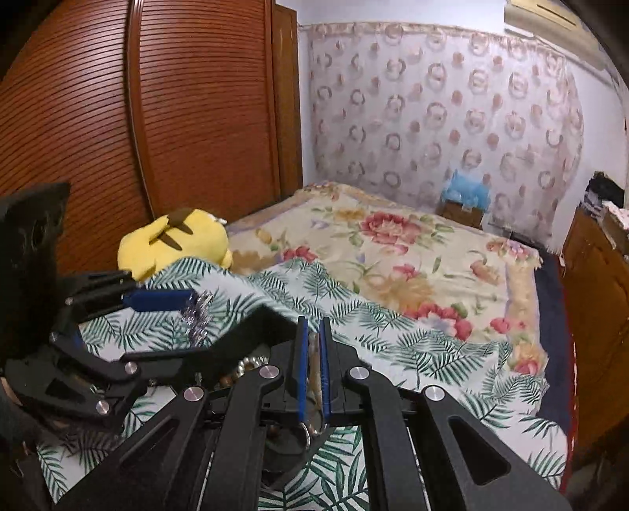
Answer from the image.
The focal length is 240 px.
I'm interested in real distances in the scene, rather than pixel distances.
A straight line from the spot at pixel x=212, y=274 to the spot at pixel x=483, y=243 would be 109.5 centimeters long.
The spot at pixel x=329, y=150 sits 200.0 centimeters from the camera.
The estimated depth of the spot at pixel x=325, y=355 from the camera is 9.1 centimeters.
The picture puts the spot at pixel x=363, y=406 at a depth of 6.8 centimeters.
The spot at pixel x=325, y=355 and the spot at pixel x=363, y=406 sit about 2.8 centimeters from each other.
